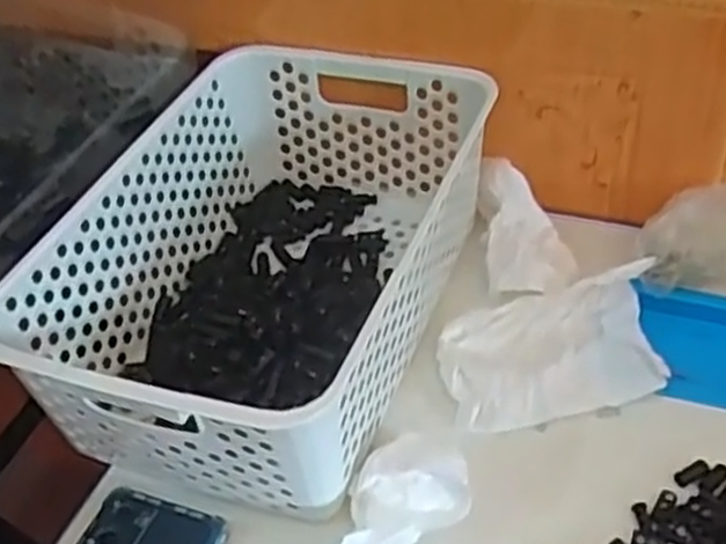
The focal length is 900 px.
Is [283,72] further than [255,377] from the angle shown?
Yes

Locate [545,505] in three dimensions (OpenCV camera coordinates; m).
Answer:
(0.098, 0.125, 0.478)

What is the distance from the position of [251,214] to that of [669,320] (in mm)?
320

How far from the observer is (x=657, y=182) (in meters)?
0.628

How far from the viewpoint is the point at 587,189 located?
2.145 ft

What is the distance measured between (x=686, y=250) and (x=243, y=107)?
1.117 feet

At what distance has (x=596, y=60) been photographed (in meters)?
0.585

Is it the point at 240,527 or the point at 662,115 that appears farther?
the point at 662,115

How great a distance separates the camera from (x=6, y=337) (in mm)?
502

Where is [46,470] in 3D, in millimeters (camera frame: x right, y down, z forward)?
(-226, 142, 651)

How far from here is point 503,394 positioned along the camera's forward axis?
531mm

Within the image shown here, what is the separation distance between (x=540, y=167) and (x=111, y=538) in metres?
0.386

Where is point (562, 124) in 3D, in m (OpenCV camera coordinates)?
(0.141, -0.104, 0.628)

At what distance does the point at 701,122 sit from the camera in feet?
1.917

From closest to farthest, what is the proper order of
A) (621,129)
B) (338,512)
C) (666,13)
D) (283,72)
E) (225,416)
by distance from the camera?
(225,416), (338,512), (666,13), (621,129), (283,72)

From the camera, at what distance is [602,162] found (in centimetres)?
63.4

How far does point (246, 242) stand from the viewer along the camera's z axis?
681 mm

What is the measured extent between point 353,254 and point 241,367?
0.452ft

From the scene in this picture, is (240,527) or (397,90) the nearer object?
(240,527)

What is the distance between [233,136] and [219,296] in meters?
0.140

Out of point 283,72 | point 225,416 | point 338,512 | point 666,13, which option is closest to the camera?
point 225,416

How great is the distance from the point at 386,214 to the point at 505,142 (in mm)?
107

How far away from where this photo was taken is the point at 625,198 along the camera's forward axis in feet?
2.119
